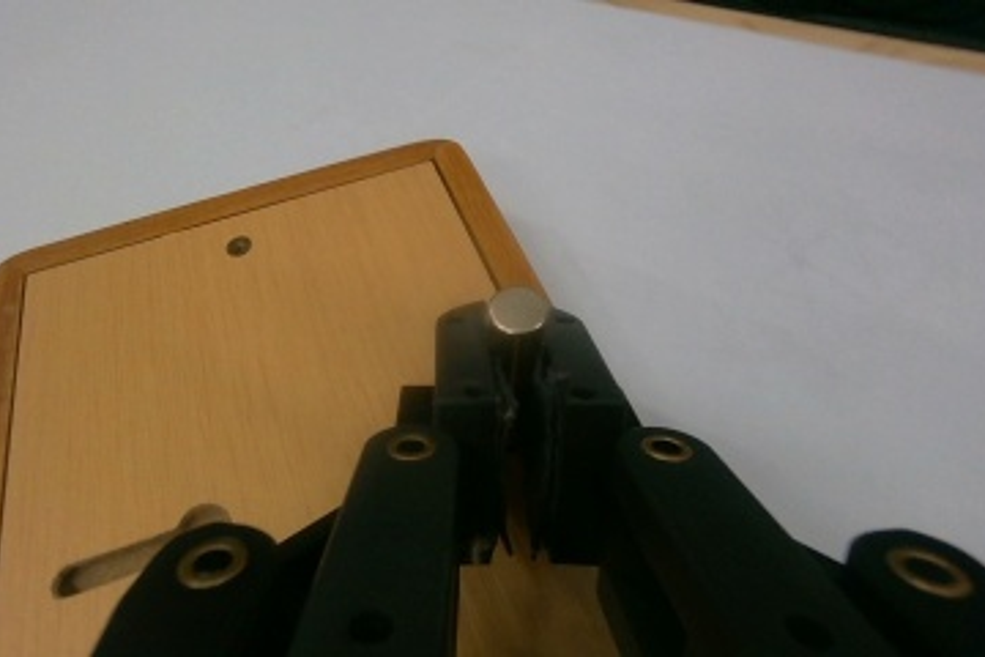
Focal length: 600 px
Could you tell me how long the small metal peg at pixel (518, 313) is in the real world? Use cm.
1.3 cm
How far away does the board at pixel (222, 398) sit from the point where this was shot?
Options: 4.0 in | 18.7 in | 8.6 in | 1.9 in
4.0 in
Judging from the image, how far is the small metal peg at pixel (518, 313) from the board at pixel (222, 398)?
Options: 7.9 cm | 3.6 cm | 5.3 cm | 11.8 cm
5.3 cm
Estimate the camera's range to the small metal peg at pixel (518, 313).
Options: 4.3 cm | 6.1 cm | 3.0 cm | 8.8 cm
8.8 cm
